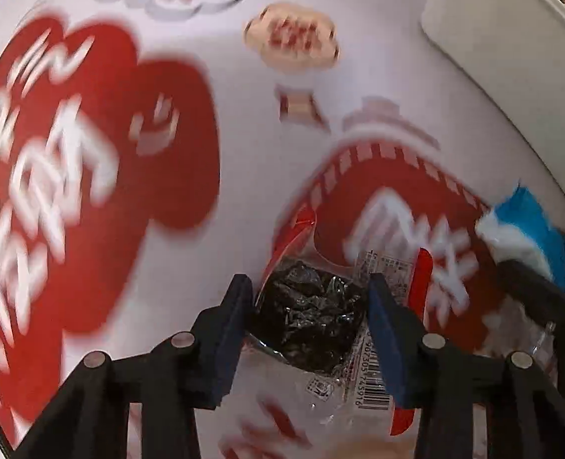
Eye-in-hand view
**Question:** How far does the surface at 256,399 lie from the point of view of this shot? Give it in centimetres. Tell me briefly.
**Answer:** From where the picture was taken, the surface at 256,399 is about 12.0 centimetres away.

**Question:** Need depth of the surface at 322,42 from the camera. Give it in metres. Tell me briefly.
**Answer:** Relative to the camera, the surface at 322,42 sits at a depth of 0.145 metres.

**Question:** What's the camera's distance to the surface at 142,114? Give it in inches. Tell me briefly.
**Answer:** The surface at 142,114 has a depth from the camera of 5.4 inches.

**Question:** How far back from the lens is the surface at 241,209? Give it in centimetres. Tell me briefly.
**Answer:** The distance between the lens and the surface at 241,209 is 13.1 centimetres.

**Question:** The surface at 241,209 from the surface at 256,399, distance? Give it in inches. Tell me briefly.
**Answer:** The distance of the surface at 241,209 from the surface at 256,399 is about 3.3 inches.

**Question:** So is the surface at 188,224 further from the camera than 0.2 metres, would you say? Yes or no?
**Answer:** no

